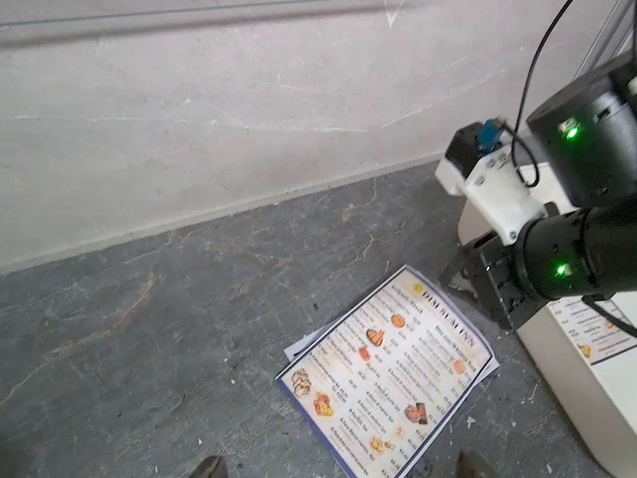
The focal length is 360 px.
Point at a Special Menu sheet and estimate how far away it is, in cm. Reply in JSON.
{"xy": [383, 378], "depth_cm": 38.6}
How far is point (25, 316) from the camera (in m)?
0.389
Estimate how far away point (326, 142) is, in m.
0.521
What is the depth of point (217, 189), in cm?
49.6
